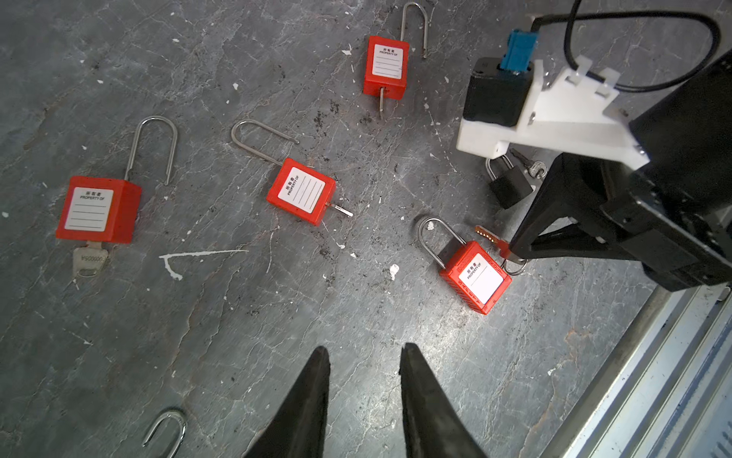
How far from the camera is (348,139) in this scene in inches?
9.59

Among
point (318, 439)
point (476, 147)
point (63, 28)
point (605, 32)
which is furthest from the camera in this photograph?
point (605, 32)

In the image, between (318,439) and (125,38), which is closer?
(318,439)

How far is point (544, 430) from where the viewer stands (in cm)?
22.2

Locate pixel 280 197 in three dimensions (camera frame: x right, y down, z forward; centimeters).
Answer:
(-6.9, -1.5, 20.8)

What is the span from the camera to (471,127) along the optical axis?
0.157 meters

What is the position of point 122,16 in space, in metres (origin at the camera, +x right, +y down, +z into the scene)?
(-0.227, -0.174, 0.238)

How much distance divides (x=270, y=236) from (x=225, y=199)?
0.049m

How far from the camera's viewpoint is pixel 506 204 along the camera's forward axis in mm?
241

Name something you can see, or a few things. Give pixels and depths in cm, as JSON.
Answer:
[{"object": "padlock", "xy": [474, 277], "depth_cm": 21.5}]

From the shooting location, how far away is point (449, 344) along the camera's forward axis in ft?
0.736

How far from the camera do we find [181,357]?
202mm

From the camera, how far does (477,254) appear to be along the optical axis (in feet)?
0.715

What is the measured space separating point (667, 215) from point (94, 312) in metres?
0.367

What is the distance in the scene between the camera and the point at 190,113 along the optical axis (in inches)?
9.12

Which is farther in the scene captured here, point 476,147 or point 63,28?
point 63,28

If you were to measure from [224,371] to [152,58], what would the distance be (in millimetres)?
266

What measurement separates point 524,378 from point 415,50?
0.310 meters
